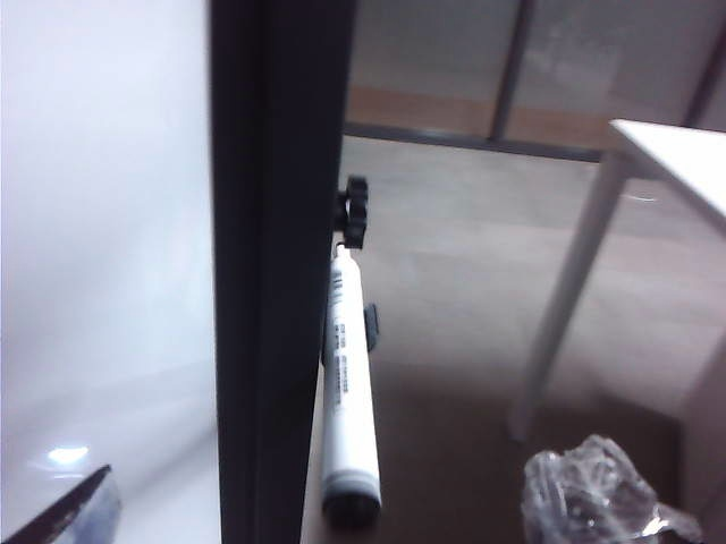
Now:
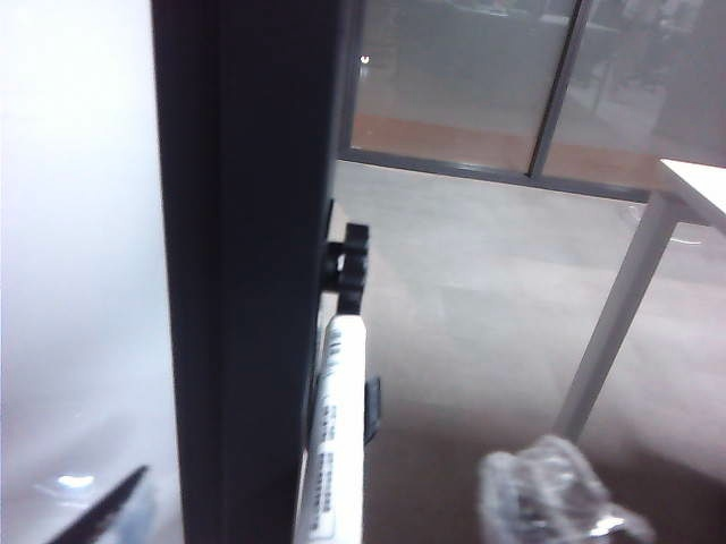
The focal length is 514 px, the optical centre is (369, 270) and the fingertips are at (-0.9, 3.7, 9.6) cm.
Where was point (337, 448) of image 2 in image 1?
[348, 353]
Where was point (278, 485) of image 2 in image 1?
[298, 392]
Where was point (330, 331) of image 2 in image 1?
[333, 270]
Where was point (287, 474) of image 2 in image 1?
[306, 383]
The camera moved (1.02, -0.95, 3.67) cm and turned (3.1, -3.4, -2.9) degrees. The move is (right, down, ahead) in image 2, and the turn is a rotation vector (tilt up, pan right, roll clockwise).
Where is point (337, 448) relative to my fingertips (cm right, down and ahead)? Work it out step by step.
Same point in image 1: (348, 353)
Lens distortion: small
Without the rotation = (348, 353) rotated by (-3.1, 3.4, 2.9) degrees = (374, 381)
Parallax in y = 381 − 448 = -67 px
Pixels from centre = 381 − 270 = 111 px
Depth = (focal length × move down − pixels from centre × move ahead) ÷ parallax = (514 × (-0.95) − 111 × 3.67) ÷ (-67) = (-488.3 − 407.37) ÷ (-67) = -895.67 ÷ (-67) = 13.4 cm
Right of the camera = (x − centre x) × depth ÷ focal length = (337 − 369) × 13.4 ÷ 514 = -0.8 cm
Down from the camera = (y − centre y) × depth ÷ focal length = (448 − 270) × 13.4 ÷ 514 = 4.6 cm
Offset = (right, down, depth) − fingertips = (-0.8, 4.6, 13.4) − (-0.9, 3.7, 9.6) = (0.1, 0.9, 3.8) cm
Is that point where the fingertips would close? no
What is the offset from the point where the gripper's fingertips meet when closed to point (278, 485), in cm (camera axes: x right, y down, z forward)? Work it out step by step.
Same point in image 1: (298, 392)
Lens distortion: small
Without the rotation = (298, 392) rotated by (-3.1, 3.4, 2.9) degrees = (321, 418)
Parallax in y = 418 − 485 = -67 px
Pixels from centre = 418 − 270 = 148 px
Depth = (focal length × move down − pixels from centre × move ahead) ÷ parallax = (514 × (-0.95) − 148 × 3.67) ÷ (-67) = (-488.3 − 543.16) ÷ (-67) = -1031.46 ÷ (-67) = 15.4 cm
Right of the camera = (x − centre x) × depth ÷ focal length = (278 − 369) × 15.4 ÷ 514 = -2.7 cm
Down from the camera = (y − centre y) × depth ÷ focal length = (485 − 270) × 15.4 ÷ 514 = 6.4 cm
Offset = (right, down, depth) − fingertips = (-2.7, 6.4, 15.4) − (-0.9, 3.7, 9.6) = (-1.8, 2.7, 5.8) cm
Is that point where the fingertips would close? no
